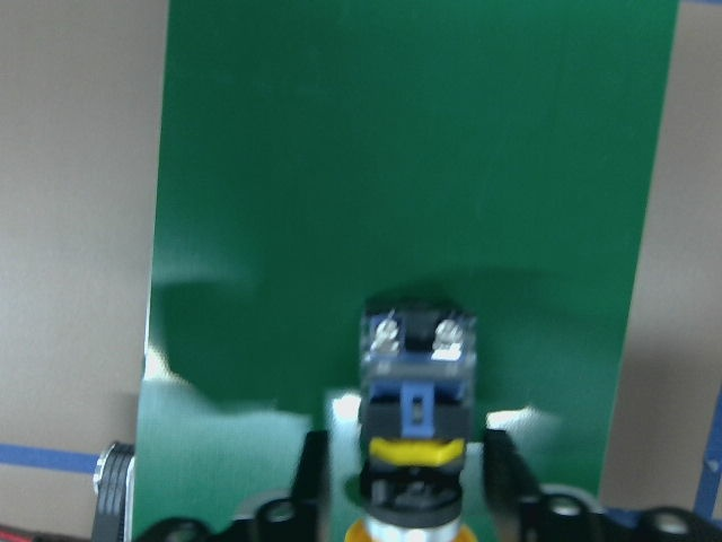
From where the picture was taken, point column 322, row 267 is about 6.3in away.
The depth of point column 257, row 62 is 6.1in.
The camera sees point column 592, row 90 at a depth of 6.0in.
